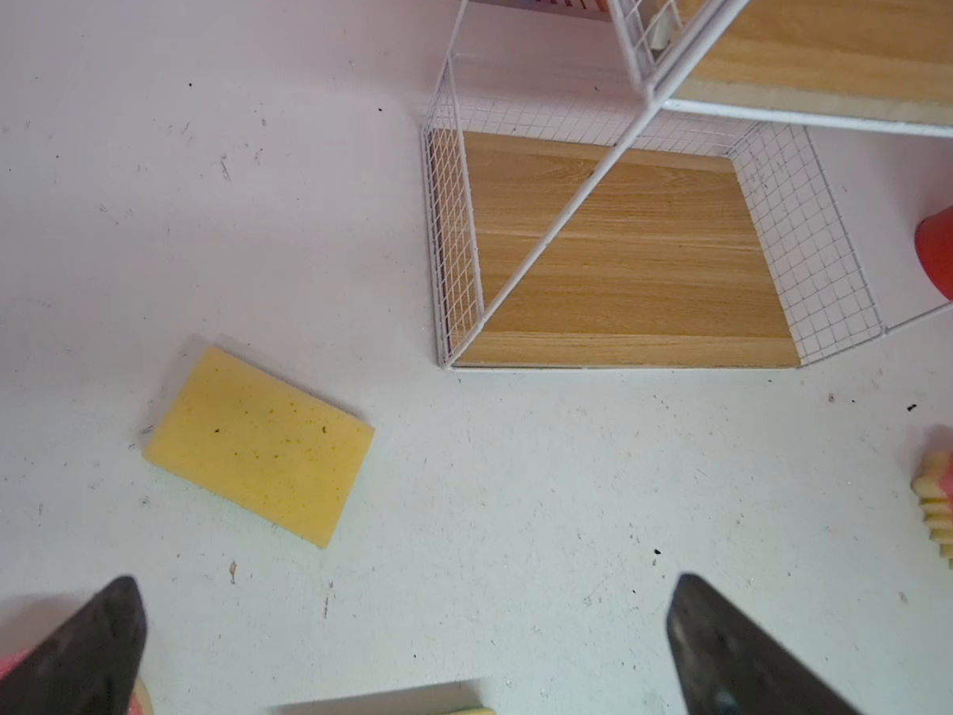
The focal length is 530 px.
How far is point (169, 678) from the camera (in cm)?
27.7
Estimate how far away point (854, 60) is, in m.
0.18
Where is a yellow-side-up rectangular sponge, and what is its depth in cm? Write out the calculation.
Position in the image: (258, 442)
Edge pixels: (175, 401), (351, 488)
Apparent size = sqrt((351 - 175)^2 + (488 - 401)^2) = 196 px
True size: about 11.2 cm
Distance from the camera = focal length * true size / apparent size = 530 * 11.2 / 196 = 30.3 cm
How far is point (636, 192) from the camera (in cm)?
45.6
